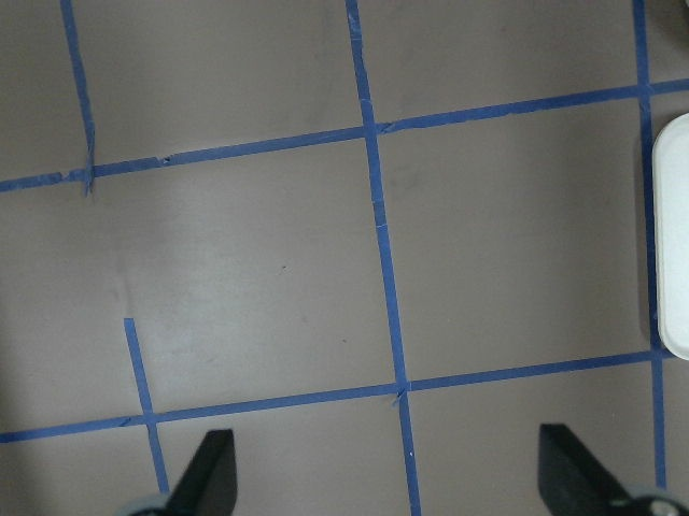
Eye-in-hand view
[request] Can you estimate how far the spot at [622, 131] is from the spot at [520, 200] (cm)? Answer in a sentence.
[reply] The direct distance between the spot at [520, 200] and the spot at [622, 131] works out to 10.5 centimeters.
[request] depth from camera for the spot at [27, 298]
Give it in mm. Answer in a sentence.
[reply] From where the picture was taken, the spot at [27, 298] is about 468 millimeters away.
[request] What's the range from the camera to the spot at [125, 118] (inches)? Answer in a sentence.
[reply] From where the picture was taken, the spot at [125, 118] is about 17.4 inches away.
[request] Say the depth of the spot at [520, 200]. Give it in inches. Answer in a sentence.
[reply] The distance between the lens and the spot at [520, 200] is 17.6 inches.
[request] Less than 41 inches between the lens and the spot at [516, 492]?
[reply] Yes.
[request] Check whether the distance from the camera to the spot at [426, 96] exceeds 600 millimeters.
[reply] No.
